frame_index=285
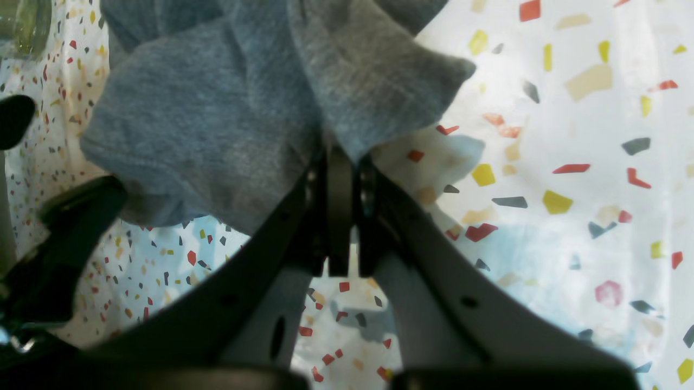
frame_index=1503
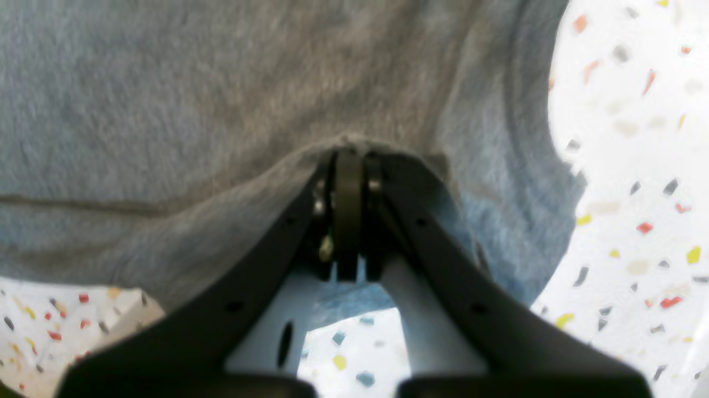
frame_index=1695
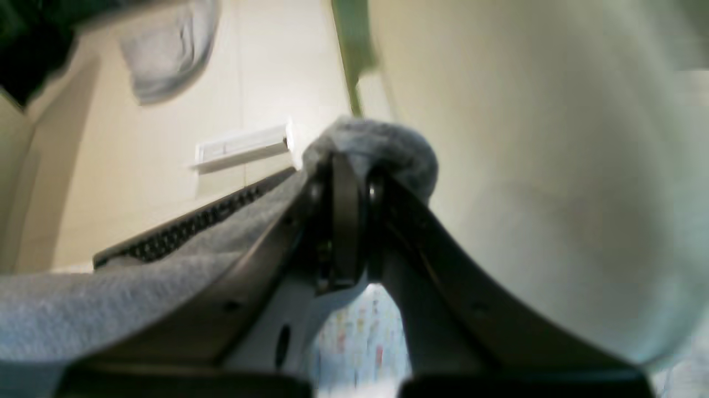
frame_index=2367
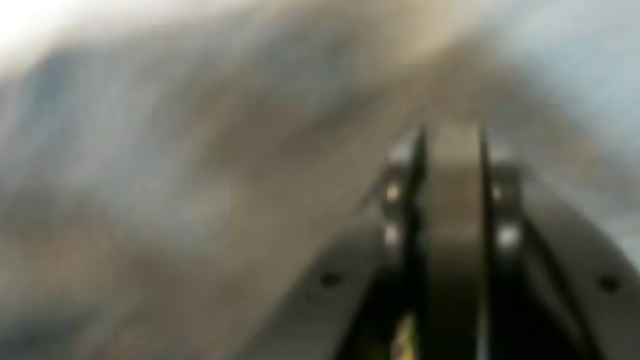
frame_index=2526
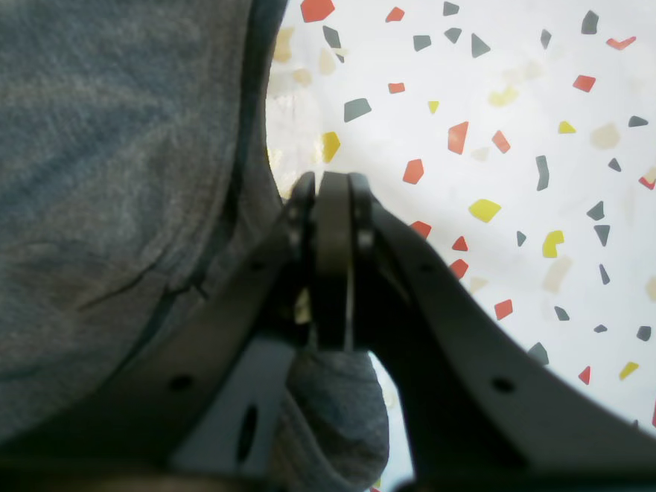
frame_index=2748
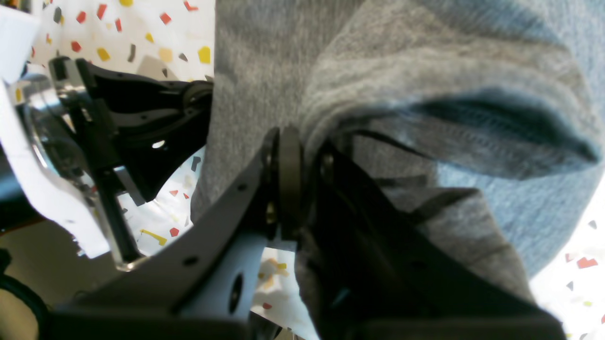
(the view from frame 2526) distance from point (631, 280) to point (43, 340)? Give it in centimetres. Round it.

~24cm

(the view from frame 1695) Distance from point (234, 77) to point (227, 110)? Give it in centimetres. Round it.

~10cm

